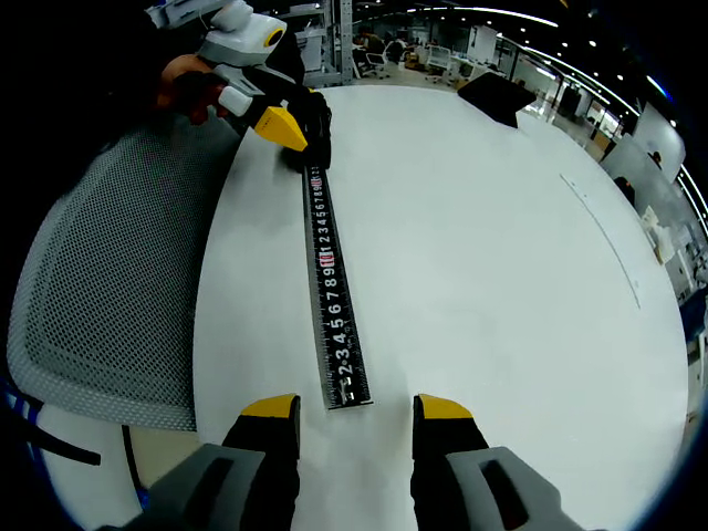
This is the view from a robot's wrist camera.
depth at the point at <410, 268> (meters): 0.180
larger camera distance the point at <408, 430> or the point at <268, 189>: point at <268, 189>
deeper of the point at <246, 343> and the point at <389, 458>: point at <246, 343>
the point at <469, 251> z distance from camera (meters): 0.189
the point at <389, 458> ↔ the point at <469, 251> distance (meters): 0.174
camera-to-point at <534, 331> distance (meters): 0.153
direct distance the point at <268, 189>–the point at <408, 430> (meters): 0.254
